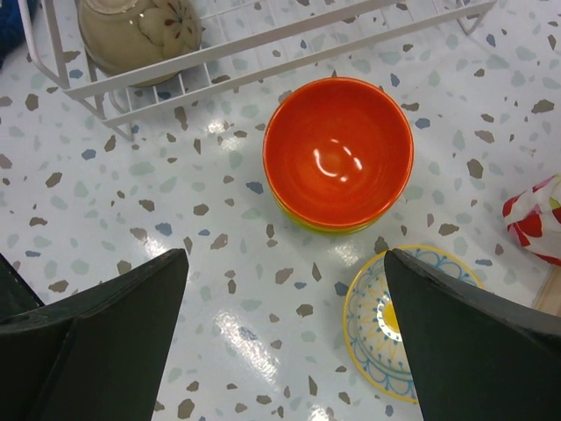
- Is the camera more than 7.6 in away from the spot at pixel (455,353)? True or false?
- false
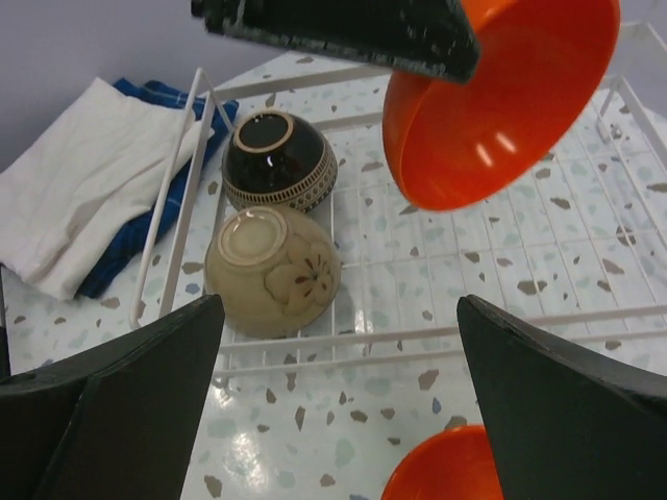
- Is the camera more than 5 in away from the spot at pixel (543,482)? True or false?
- false
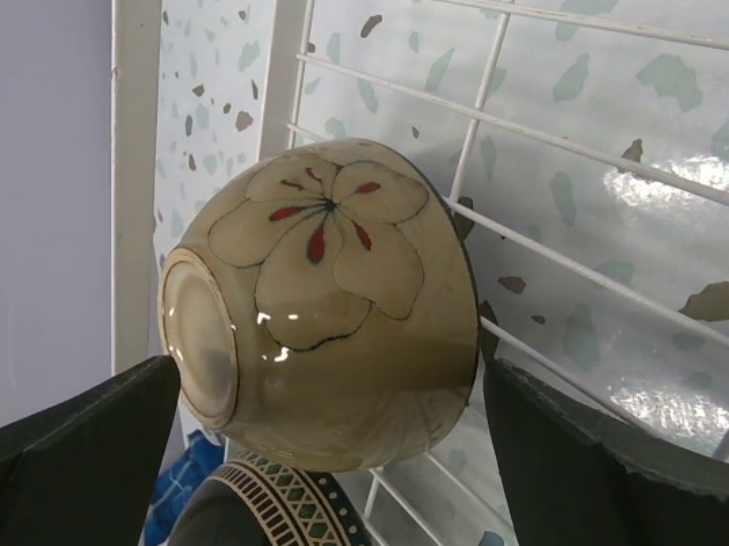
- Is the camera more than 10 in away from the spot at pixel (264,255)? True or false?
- false
